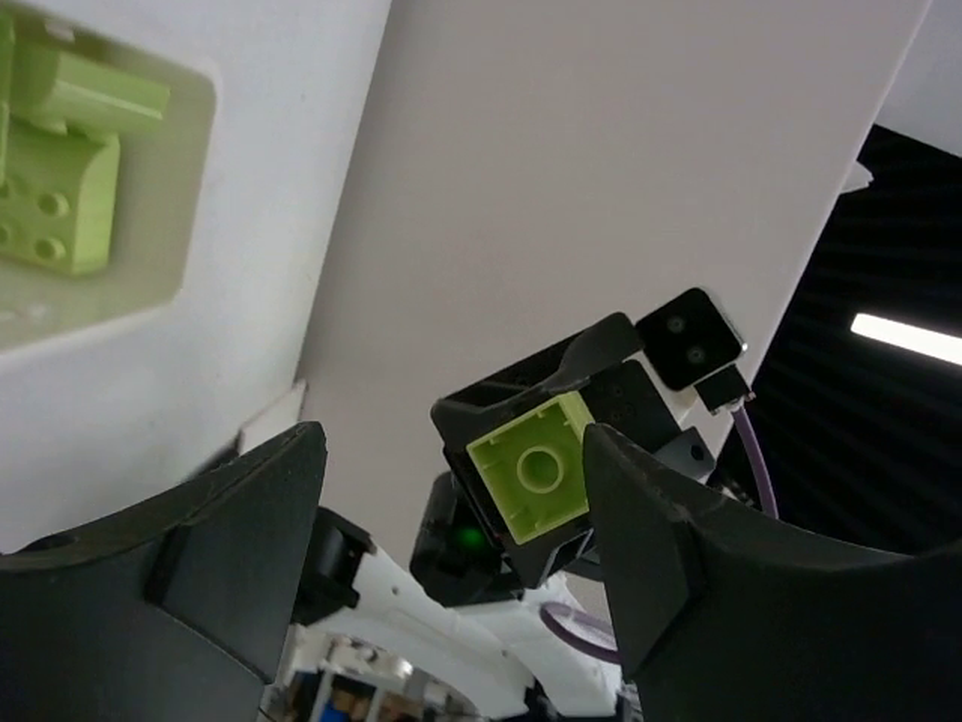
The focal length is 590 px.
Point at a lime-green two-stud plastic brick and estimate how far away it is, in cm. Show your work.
Position in the image: (529, 459)
Endpoints: (521, 417), (574, 518)
Span in pixels = √((574 − 521)² + (518 − 417)²) = 114 px
Real span ≈ 3.2 cm
Distance = focal length × real span ÷ span in pixels = 590 × 3.2 ÷ 114 = 16.6 cm
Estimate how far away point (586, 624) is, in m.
0.434
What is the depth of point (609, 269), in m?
0.693
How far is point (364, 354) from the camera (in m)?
0.727
